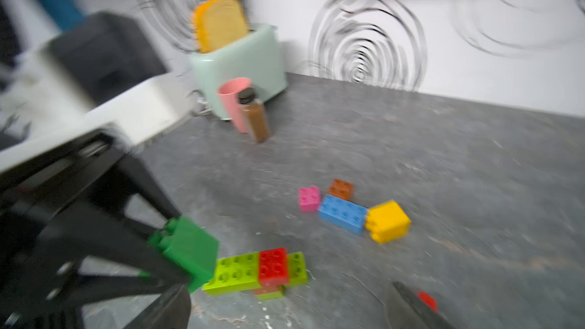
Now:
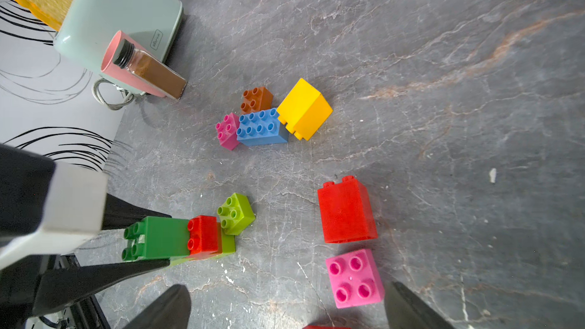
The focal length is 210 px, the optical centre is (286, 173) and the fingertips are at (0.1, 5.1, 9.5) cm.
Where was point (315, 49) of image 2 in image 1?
[396, 182]
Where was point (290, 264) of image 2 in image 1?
out of view
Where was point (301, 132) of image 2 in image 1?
[380, 236]
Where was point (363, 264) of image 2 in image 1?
out of view
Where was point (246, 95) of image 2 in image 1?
[338, 182]
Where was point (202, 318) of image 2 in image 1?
out of view
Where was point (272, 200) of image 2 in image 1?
[335, 275]
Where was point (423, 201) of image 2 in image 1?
out of view
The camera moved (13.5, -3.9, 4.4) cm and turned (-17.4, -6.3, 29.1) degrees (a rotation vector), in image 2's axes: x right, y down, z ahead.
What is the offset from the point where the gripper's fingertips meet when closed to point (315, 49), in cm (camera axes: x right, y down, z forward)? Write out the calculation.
Match in image 1: (396, 182)
Lens distortion: small
Without the rotation = (396, 182) rotated by (17.4, 6.3, -29.1) degrees = (408, 47)
Parallax in x = 408 - 315 = 93 px
Pixels from centre = 408 - 286 = 122 px
Depth = (focal length * move right - pixels from centre * move ahead) / parallax = (210 * 13.5 - 122 * 4.4) / 93 = (2835 - 536.8) / 93 = 2298.2 / 93 = 24.7 cm
Right of the camera ~ 3.4 cm
Down from the camera ~ -13.6 cm
From the fingertips = (right, down, depth) - fingertips = (3.4, -13.6, 24.7) - (0.1, 5.1, 9.5) = (3.3, -18.7, 15.2) cm
Between the fingers? no
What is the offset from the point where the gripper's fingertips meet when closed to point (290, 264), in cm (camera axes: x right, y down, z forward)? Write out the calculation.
Match in image 1: out of view, so can't triangulate
Estimated depth ~ 19.8 cm
Right of the camera ~ 0.3 cm
Down from the camera ~ 7.9 cm
From the fingertips = (right, down, depth) - fingertips = (0.3, 7.9, 19.8) - (0.1, 5.1, 9.5) = (0.2, 2.8, 10.3) cm
Between the fingers? no
